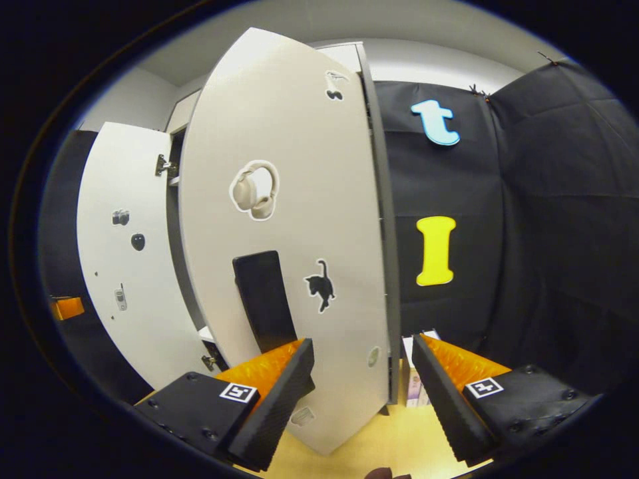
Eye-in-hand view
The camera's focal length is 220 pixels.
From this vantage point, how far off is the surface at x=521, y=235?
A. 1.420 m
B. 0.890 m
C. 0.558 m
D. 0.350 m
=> C. 0.558 m
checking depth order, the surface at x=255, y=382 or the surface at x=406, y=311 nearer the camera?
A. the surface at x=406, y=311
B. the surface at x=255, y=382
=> B. the surface at x=255, y=382
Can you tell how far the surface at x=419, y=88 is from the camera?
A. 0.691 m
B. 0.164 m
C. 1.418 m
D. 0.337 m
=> A. 0.691 m
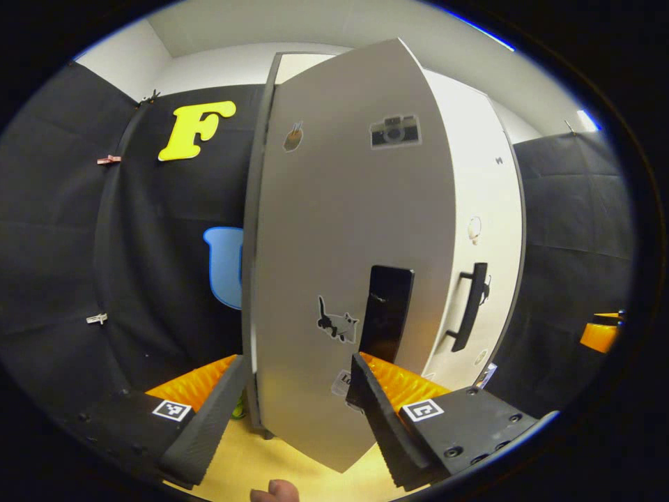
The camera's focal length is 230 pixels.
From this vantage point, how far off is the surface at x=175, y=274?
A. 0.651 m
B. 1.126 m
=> A. 0.651 m
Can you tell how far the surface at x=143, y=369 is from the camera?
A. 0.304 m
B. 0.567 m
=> B. 0.567 m
